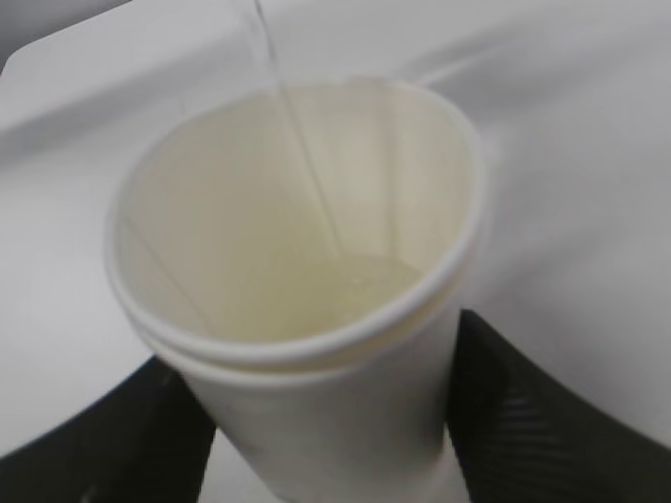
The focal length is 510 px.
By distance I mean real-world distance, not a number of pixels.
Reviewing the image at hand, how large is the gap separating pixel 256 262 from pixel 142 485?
0.072 meters

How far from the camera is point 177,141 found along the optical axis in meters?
0.110

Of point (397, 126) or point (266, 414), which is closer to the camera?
point (266, 414)

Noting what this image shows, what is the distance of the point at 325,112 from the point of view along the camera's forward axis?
0.119 m

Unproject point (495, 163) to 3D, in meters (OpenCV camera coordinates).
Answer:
(0.074, -0.032, 0.242)

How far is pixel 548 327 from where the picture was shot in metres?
0.176

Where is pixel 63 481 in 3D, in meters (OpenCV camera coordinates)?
(-0.032, 0.029, 0.060)

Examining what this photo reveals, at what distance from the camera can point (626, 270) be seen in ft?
0.601

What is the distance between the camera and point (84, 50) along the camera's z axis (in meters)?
0.547

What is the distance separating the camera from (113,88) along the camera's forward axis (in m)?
0.444

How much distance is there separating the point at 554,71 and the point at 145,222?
253mm

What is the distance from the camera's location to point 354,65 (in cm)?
35.3

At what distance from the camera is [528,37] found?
0.316 meters

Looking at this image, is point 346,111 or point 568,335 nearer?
point 346,111

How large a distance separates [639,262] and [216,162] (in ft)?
0.501

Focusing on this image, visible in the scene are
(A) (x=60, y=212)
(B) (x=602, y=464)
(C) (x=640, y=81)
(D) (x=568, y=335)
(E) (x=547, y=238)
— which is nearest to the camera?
(B) (x=602, y=464)

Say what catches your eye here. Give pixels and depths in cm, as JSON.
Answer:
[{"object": "cup", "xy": [305, 315], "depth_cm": 15.8}]

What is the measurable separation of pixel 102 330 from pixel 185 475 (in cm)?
16.3
